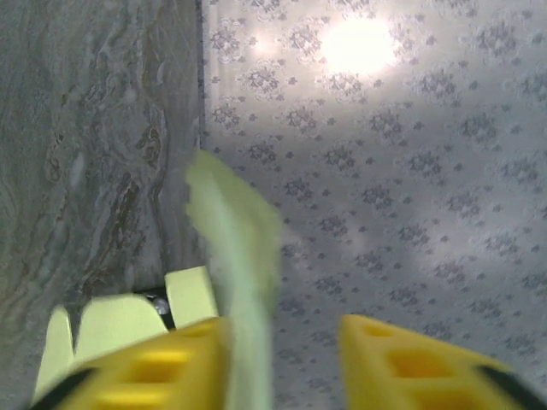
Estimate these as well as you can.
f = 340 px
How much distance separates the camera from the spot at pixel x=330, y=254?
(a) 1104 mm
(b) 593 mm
(b) 593 mm
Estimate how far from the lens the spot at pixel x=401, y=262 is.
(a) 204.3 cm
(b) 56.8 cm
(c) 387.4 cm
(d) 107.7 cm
(b) 56.8 cm
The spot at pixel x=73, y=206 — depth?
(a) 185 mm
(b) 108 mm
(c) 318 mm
(c) 318 mm
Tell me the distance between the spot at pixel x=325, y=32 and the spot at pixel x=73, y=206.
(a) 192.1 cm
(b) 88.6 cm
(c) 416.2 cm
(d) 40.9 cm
(d) 40.9 cm
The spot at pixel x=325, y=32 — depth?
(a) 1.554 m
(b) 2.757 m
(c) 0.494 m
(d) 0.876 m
(c) 0.494 m
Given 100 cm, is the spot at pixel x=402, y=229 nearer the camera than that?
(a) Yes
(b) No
(a) Yes
